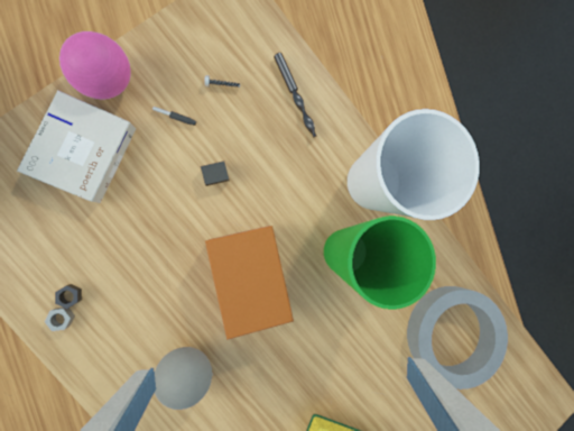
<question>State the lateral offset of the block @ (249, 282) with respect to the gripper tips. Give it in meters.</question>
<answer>Left 0.026 meters</answer>
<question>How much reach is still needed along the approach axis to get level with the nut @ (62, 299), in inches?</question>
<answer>8.4 inches</answer>
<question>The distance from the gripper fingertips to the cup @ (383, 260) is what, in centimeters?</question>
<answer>24.4 centimeters</answer>
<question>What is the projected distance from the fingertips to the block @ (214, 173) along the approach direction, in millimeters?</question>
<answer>245 millimeters</answer>
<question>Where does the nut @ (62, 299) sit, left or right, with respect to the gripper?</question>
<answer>Left</answer>
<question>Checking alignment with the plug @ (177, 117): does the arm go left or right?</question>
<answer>Left</answer>
